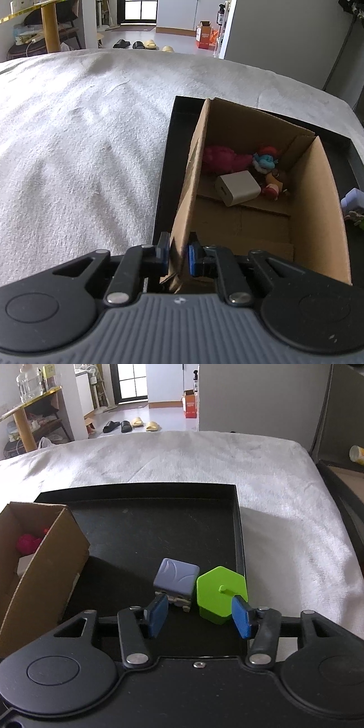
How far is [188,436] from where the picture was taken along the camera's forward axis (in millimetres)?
580

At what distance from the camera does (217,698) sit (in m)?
0.041

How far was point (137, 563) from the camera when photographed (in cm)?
29.9

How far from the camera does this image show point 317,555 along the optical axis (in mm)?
275

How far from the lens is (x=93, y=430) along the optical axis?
1.938 m

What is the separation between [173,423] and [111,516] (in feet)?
6.609

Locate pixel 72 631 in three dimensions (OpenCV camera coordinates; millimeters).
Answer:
(-48, 37, 76)

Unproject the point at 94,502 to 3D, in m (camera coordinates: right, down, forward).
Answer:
(-0.181, -0.089, 0.395)

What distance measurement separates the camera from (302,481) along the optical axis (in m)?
0.398

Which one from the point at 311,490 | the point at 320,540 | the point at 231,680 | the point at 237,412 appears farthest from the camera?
the point at 237,412

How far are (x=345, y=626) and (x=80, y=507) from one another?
0.501 metres

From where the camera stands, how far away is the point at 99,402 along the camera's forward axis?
8.509 ft

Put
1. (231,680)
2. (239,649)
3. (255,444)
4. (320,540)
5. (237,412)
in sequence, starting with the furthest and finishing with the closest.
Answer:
(237,412) → (255,444) → (320,540) → (239,649) → (231,680)

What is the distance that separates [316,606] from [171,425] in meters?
2.172

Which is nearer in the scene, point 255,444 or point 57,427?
point 255,444

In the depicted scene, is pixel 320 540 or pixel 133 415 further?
pixel 133 415

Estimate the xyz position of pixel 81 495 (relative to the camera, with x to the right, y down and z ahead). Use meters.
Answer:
(-0.211, -0.105, 0.391)

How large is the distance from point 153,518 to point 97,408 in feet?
11.156

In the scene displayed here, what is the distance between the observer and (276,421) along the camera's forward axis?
127.8 cm

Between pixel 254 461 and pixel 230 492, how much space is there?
0.612 feet

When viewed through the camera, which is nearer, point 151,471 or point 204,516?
point 204,516

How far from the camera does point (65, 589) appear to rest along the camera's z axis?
0.240 metres

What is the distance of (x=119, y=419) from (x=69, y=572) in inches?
103.65
